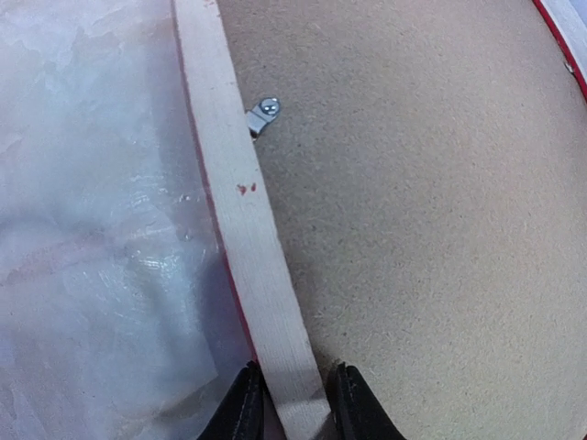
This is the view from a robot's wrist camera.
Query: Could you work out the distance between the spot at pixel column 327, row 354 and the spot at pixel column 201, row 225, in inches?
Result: 2.3
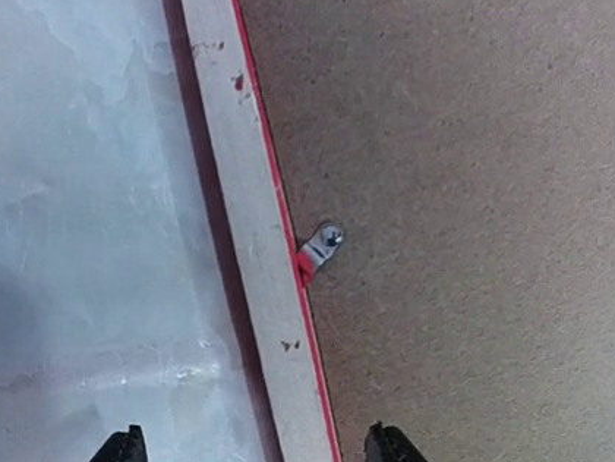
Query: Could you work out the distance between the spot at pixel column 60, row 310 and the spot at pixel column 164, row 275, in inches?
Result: 1.3
